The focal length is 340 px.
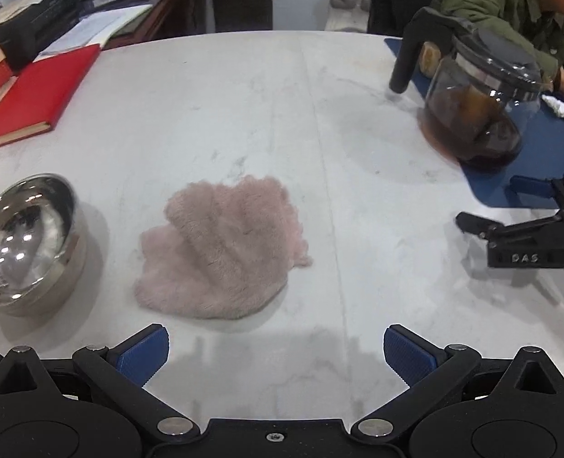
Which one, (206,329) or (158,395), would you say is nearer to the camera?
(158,395)

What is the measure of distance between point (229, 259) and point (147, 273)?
0.079 metres

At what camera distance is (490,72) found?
0.844 feet

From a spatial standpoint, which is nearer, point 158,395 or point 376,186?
point 158,395

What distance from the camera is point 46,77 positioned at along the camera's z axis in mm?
459

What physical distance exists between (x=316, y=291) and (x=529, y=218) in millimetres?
261

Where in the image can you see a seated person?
[515, 0]

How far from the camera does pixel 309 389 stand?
8.61 inches

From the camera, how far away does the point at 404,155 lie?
1.155 feet

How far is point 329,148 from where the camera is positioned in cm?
35.5

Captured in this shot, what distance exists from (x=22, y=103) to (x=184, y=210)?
0.453 metres

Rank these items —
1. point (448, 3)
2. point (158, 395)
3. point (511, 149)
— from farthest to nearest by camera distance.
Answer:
point (448, 3) → point (511, 149) → point (158, 395)

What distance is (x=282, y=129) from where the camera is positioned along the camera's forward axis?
0.373 metres

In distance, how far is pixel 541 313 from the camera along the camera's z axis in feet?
0.802

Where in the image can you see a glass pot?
(476, 109)

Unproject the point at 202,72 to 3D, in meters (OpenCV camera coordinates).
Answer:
(-0.116, -0.233, 0.456)

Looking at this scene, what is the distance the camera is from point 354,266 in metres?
0.275

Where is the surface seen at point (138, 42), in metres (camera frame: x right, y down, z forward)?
(-0.323, -0.433, 0.646)

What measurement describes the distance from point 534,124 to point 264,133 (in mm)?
425
